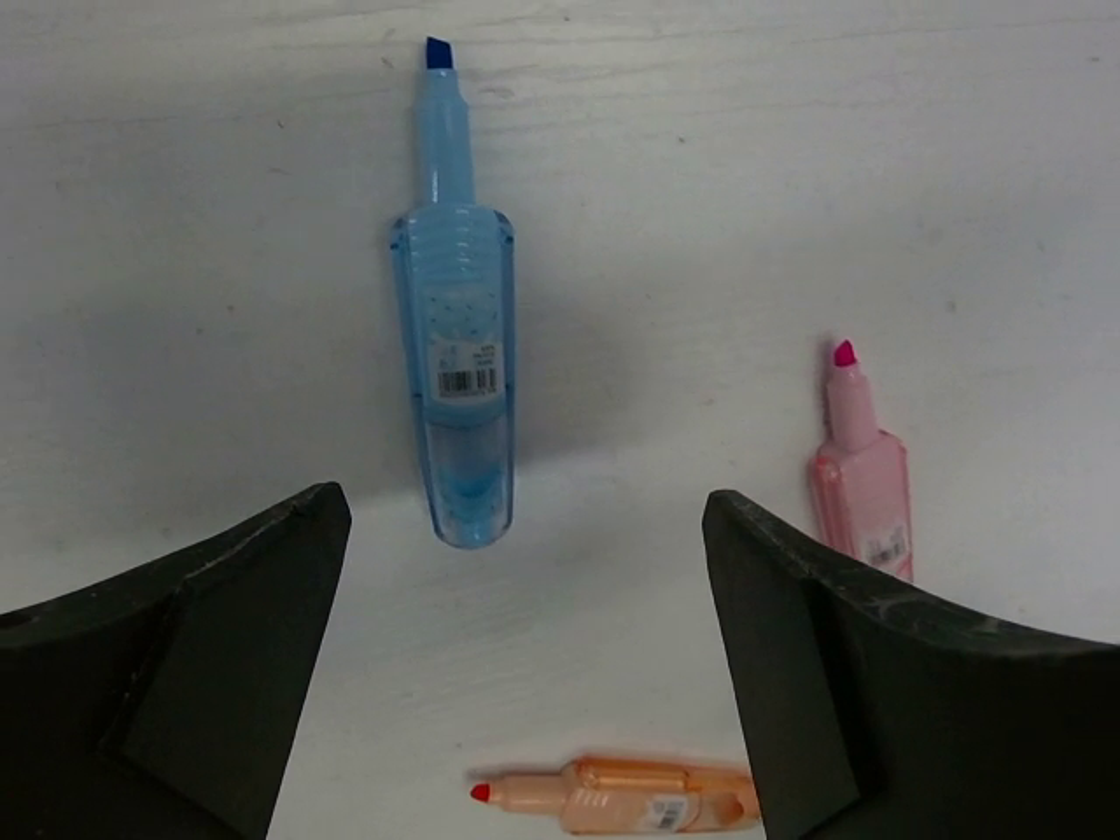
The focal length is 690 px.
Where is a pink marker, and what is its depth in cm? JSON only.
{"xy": [858, 473], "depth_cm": 19.7}
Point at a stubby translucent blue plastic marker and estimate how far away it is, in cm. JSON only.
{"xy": [452, 245], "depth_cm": 14.5}
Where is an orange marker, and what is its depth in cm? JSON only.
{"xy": [601, 795], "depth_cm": 22.5}
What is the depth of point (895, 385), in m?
0.203
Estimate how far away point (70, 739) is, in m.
0.066
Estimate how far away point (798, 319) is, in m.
0.186
